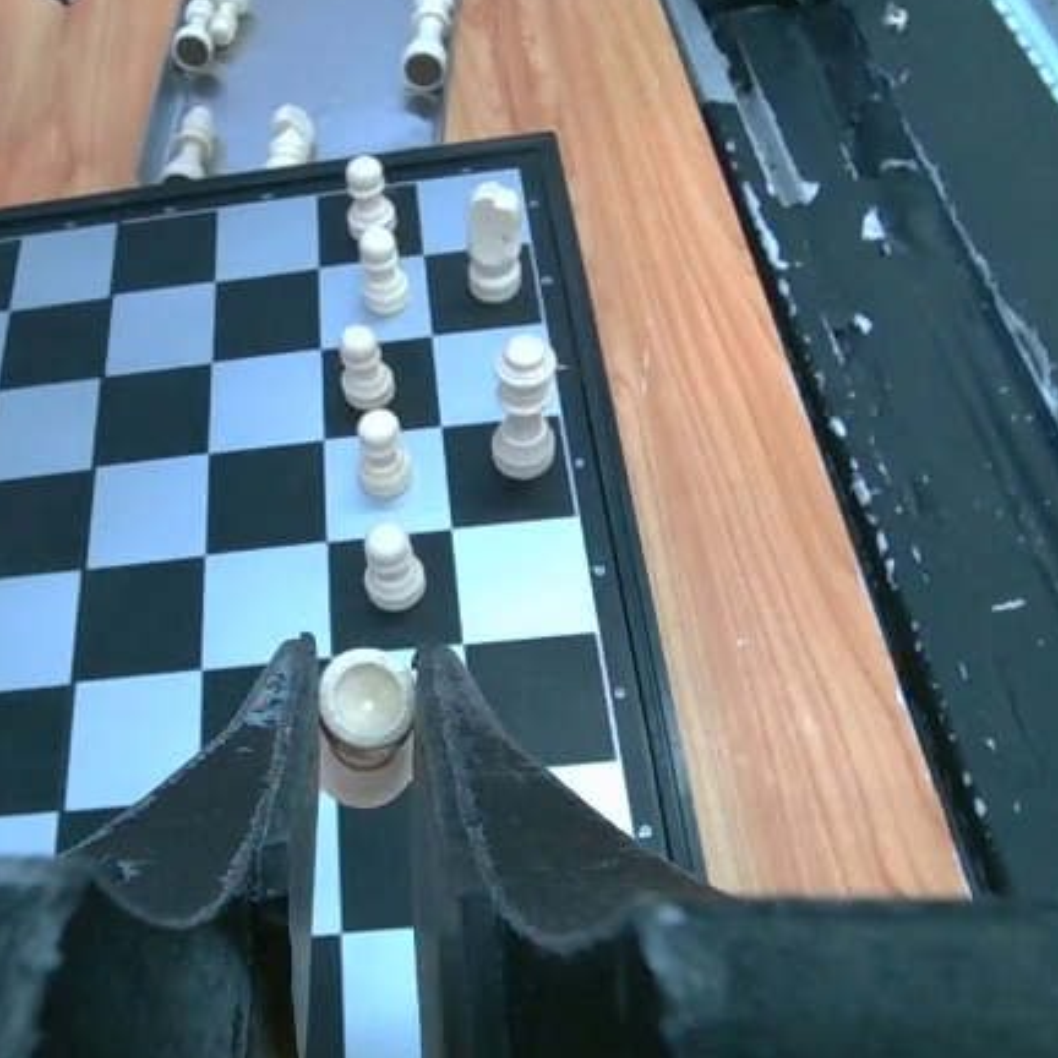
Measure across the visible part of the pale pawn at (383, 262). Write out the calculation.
True size ≈ 2.7 cm
Edge pixels: (381, 228), (387, 313)
Apparent size = sqrt((387 - 381)^2 + (313 - 228)^2) = 85 px
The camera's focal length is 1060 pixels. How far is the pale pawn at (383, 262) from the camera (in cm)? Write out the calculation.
Depth = focal length * true size / apparent size = 1060 * 2.7 / 85 = 33.7 cm
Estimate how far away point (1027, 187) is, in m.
0.360
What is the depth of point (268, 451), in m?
0.321
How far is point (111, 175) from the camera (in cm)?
42.5
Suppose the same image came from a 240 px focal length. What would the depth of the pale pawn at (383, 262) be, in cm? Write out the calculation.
Depth = focal length * true size / apparent size = 240 * 2.7 / 85 = 7.6 cm
